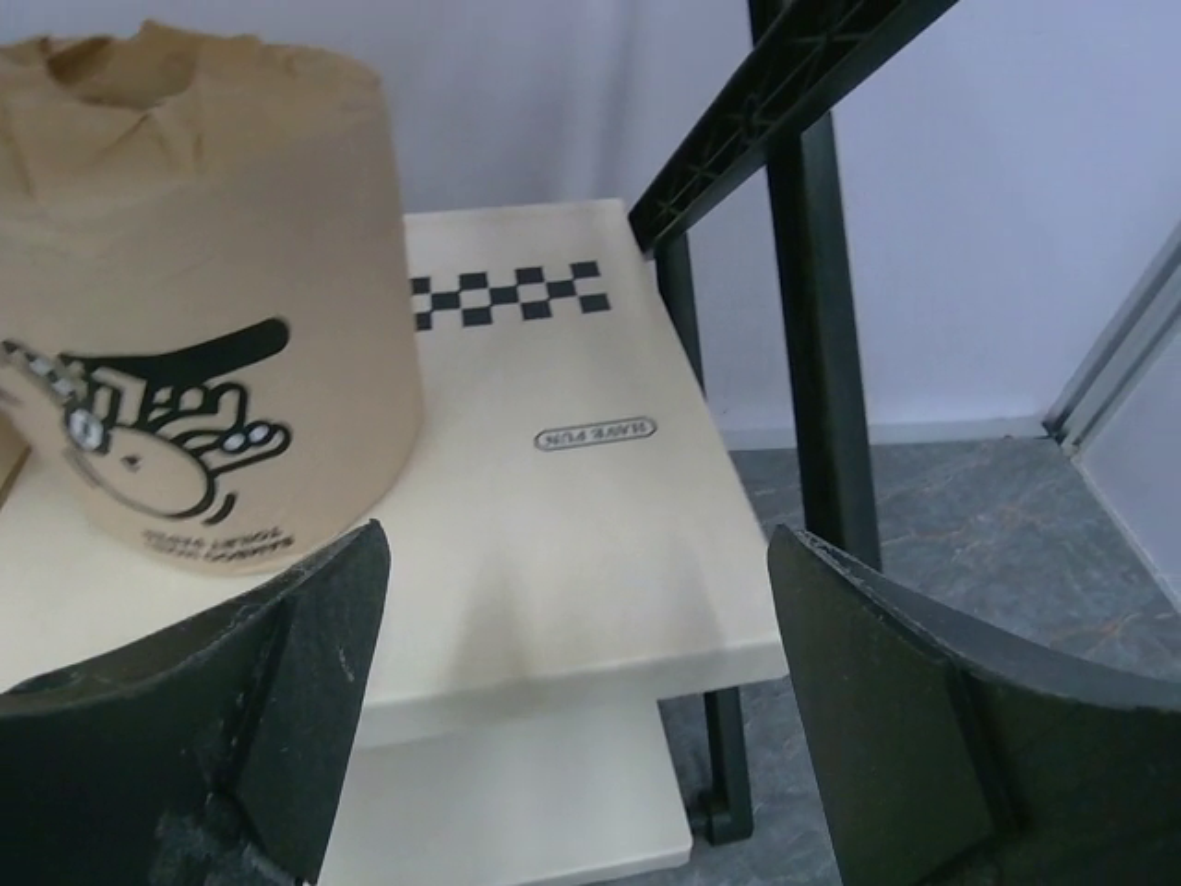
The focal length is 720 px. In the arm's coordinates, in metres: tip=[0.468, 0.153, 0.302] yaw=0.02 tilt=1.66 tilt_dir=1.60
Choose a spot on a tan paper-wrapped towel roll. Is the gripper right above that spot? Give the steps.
Tan paper-wrapped towel roll: at (211, 359)
Where the gripper would land: (576, 674)
Error right in the picture: about -0.080 m
Error up in the picture: about 0.035 m
Picture right, in the arm's axes = (cos(yaw), sin(yaw)) = (cos(0.02), sin(0.02)) = (1.000, 0.020)
Picture up, in the arm's axes = (-sin(yaw), cos(yaw)) = (-0.020, 1.000)
Move = error right * picture right + error up * picture up = -0.080 * (1.000, 0.020) + 0.035 * (-0.020, 1.000) = (-0.081, 0.033) m
Goal = tip + move = (0.468, 0.153) + (-0.081, 0.033) = (0.387, 0.186) m
Length of the move = sqrt((-0.081)^2 + 0.033^2) = 0.087 m
Lined up (within 0.02 m)? 0.087 >= 0.02, so no
